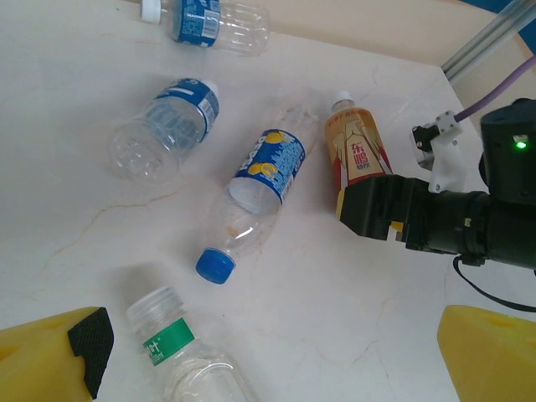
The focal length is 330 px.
Operator: Would it be a mistake to say the green-labelled bottle near x=172, y=347 is farther from the camera than the red-and-gold labelled bottle near x=357, y=146?
Robot: Yes
Operator: If the red-and-gold labelled bottle near x=357, y=146 gets picked up only if it is not closer to the camera than the green-labelled bottle near x=172, y=347, does the red-and-gold labelled bottle near x=357, y=146 get picked up?
Robot: Yes
Operator: Pushing it toward the image centre, which direction does the green-labelled bottle near x=172, y=347 go: left or right?
Robot: Right
Operator: To swap the places of the red-and-gold labelled bottle near x=357, y=146 and the green-labelled bottle near x=172, y=347, which way in the image must the red-and-gold labelled bottle near x=357, y=146 move, left or right?
Robot: Left
Operator: If I pad the canvas so the red-and-gold labelled bottle near x=357, y=146 ends up centred, which side needs the extra padding, left or right?
Robot: Right
